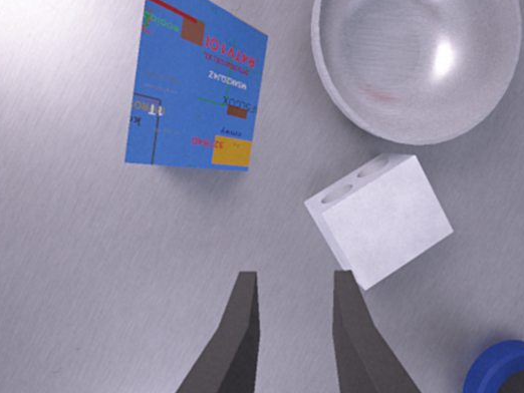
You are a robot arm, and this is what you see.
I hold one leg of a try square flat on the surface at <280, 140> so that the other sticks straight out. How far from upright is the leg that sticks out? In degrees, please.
About 0 degrees.

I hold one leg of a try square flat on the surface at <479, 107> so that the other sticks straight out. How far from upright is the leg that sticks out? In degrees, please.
About 81 degrees.

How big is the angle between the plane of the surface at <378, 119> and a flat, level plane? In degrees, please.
About 53 degrees.

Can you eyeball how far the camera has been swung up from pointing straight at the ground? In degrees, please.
About 11 degrees.

